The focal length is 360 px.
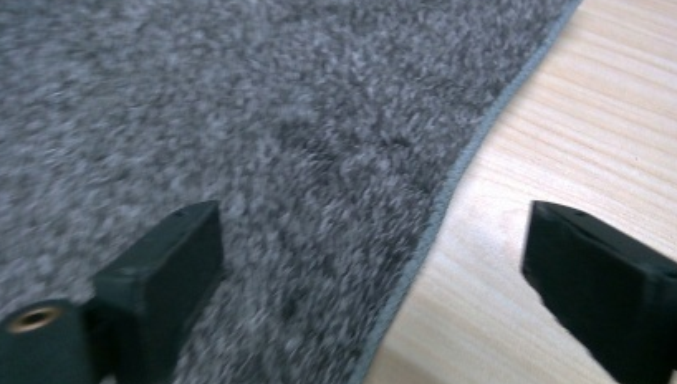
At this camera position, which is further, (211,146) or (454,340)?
(211,146)

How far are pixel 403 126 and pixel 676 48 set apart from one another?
0.15 meters

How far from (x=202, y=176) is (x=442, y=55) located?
0.13m

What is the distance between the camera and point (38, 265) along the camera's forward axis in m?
0.14

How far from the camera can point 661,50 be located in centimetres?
17.9

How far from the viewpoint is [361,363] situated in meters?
0.12

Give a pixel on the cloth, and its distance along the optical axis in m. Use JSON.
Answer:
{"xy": [240, 101], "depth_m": 0.169}

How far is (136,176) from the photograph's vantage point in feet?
0.50

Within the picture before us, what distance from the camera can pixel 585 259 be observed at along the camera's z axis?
0.244ft

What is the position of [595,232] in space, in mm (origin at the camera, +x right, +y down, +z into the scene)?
(54, 9, 75)

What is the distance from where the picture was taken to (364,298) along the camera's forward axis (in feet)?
0.43

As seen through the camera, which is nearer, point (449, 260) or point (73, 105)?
point (449, 260)

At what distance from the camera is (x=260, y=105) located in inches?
6.63

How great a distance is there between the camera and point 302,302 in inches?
5.21

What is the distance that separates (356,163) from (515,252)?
0.240 feet

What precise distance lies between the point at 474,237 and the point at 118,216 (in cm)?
14.4

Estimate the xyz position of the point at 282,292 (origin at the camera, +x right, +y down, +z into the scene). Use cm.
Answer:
(-2.1, 3.7, 13.4)
